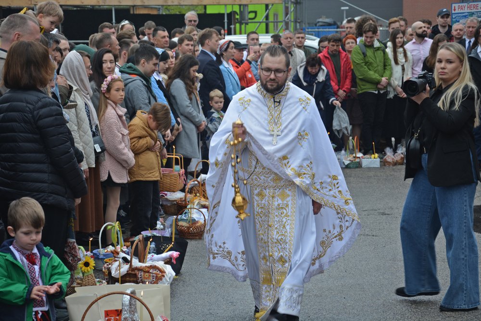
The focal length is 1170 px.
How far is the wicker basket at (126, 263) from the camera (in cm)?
975.4
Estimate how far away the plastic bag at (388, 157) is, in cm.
2184.7
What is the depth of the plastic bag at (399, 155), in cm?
2192.5
